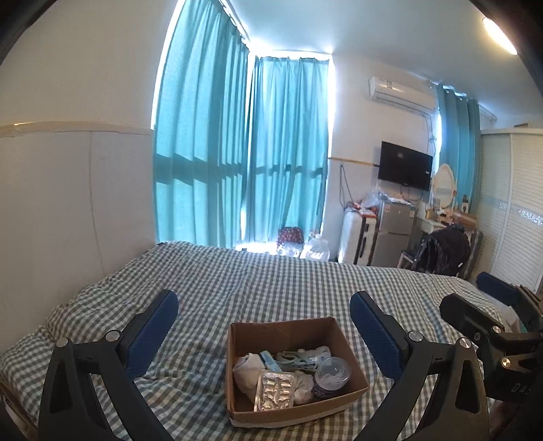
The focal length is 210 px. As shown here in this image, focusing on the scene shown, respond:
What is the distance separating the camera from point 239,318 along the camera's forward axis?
49.5 cm

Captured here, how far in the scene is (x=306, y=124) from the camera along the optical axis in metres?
2.12

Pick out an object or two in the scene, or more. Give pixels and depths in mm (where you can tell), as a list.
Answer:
- round clear-lidded tub (331,377)
- silver blister pack (274,390): 280 mm
- checked bed (272,282): 646 mm
- open cardboard box (336,332): 367 mm

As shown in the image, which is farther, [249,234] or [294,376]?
[249,234]

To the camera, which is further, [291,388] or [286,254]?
[286,254]

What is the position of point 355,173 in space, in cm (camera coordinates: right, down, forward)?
(100.5, -65.5, 207.8)

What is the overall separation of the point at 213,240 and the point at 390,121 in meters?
2.26

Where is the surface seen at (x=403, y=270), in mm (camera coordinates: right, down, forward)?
(551, 150, 680)

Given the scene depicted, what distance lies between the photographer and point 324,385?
277 mm

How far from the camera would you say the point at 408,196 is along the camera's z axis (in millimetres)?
1977

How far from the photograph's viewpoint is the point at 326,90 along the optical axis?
192.7cm

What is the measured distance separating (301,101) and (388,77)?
3.850 feet

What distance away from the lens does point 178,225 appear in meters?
1.16

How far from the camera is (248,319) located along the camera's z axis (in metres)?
0.50

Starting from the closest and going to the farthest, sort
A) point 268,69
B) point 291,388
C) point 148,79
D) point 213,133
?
point 291,388
point 148,79
point 213,133
point 268,69

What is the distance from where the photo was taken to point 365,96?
70.31 inches

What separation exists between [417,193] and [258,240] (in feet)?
6.74

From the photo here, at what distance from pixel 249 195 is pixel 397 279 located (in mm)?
1973
